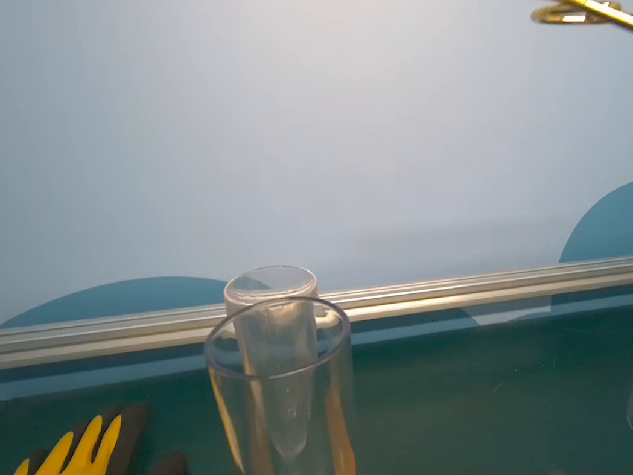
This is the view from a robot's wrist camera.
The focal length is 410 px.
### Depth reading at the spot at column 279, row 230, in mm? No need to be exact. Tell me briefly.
I'd say 498 mm.

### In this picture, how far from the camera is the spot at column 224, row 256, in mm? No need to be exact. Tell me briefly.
Maybe 501 mm.

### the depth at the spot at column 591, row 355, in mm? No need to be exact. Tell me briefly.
465 mm from the camera.

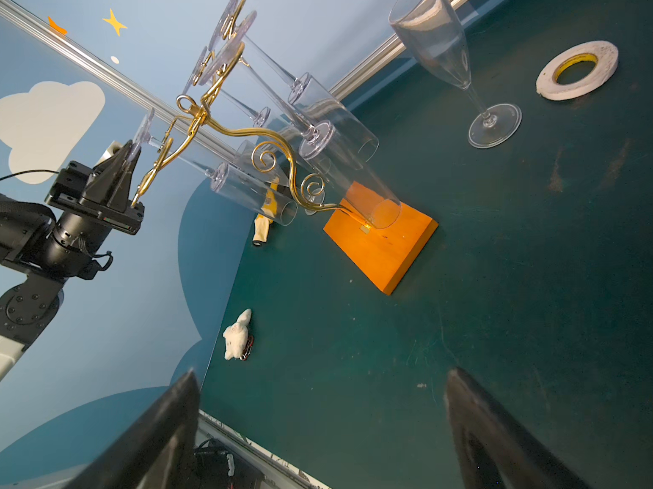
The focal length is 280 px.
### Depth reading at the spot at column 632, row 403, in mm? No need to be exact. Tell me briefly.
I'd say 232 mm.

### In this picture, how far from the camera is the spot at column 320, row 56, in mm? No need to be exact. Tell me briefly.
Maybe 635 mm.

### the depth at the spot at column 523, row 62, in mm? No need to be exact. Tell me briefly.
400 mm from the camera.

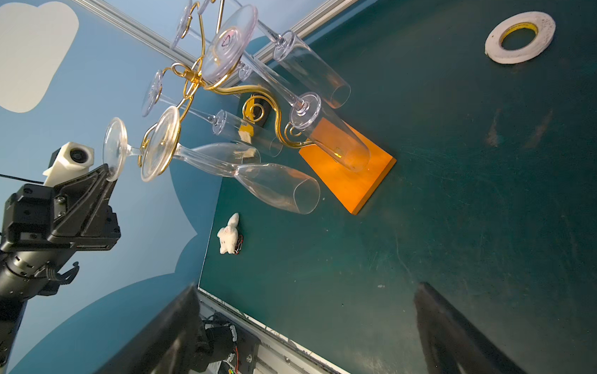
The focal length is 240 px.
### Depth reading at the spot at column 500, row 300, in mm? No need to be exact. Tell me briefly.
I'd say 290 mm.

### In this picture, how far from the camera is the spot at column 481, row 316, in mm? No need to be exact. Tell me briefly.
Maybe 300 mm.

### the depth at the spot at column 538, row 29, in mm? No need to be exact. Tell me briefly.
295 mm from the camera.

